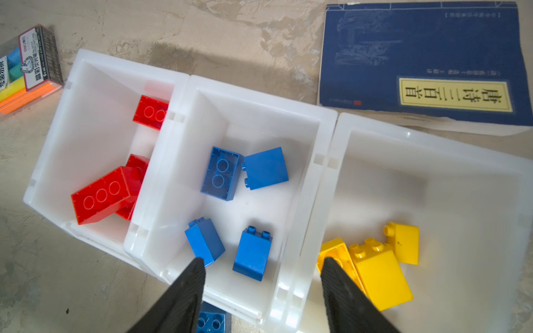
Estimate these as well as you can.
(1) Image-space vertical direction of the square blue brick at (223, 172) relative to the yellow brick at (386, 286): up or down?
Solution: Up.
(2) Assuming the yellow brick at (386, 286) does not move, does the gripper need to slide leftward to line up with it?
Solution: No.
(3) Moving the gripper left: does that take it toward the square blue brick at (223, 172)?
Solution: Yes.
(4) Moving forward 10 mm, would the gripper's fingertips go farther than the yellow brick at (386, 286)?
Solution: No.
